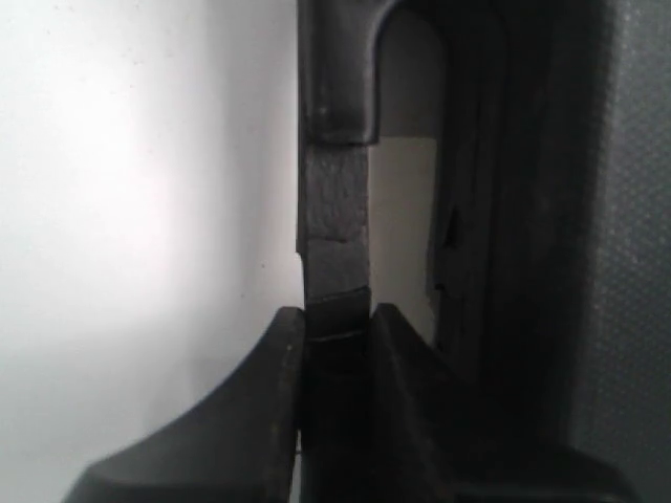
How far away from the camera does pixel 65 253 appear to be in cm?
13.2

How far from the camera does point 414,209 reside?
0.487 feet

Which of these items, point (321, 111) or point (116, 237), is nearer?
point (321, 111)

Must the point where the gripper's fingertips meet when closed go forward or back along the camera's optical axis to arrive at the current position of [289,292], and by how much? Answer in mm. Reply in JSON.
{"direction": "forward", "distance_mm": 27}

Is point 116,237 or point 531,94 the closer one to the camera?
point 531,94

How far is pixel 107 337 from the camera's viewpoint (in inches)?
5.45

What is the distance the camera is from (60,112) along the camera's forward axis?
12.5 cm

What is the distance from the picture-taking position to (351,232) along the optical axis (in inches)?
4.29

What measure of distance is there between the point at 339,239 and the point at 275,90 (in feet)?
0.159

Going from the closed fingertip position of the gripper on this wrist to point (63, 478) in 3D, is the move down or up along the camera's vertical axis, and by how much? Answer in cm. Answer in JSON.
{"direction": "down", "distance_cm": 3.7}

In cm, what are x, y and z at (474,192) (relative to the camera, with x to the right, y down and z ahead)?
(3.3, -0.8, 12.0)

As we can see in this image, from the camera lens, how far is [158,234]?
5.34 inches

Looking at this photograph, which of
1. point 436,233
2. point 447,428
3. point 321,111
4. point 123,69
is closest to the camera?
point 447,428

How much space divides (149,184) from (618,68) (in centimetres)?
10.7

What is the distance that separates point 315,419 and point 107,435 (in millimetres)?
70

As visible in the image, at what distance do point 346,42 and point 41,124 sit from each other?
0.257 feet

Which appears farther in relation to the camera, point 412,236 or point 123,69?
point 412,236

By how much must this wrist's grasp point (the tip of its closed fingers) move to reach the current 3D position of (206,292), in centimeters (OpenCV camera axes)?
(-3.7, -1.4, 2.2)

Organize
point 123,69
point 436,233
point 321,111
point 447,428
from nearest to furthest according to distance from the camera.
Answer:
point 447,428 → point 321,111 → point 123,69 → point 436,233

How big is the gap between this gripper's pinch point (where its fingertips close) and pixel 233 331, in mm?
40

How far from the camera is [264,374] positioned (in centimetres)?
8.5

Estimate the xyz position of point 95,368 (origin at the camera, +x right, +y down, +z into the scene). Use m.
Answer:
(-0.064, 0.038, 0.140)

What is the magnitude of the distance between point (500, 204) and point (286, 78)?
63mm

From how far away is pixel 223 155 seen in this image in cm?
13.5

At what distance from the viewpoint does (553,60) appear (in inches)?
3.73

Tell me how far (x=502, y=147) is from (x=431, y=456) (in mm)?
67

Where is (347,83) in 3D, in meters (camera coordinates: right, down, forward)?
(0.003, -0.027, 0.097)
